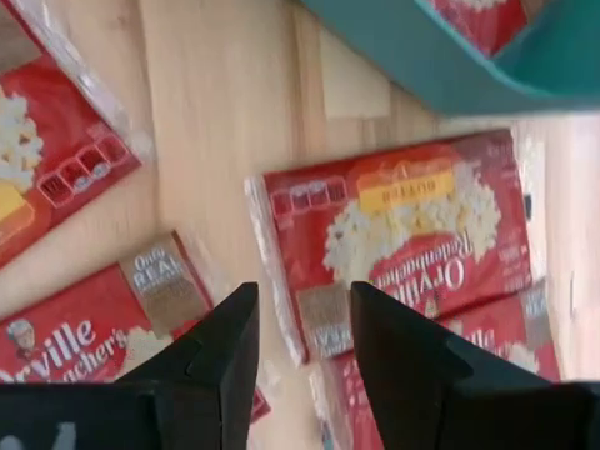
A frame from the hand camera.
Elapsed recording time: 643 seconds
Can you tell how far the bags near (423, 231) is from the camera? Give it in mm. No need to be exact.
246
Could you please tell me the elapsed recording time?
The elapsed recording time is 643 seconds.
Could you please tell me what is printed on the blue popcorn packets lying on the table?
The packets are actually red.
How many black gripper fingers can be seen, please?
There are two black gripper fingers in view.
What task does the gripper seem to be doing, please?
Picking up popcorn packets, it seems.
Are the camera and the surface at (444, 146) separated by more than 160 millimetres? (yes/no)
Yes.
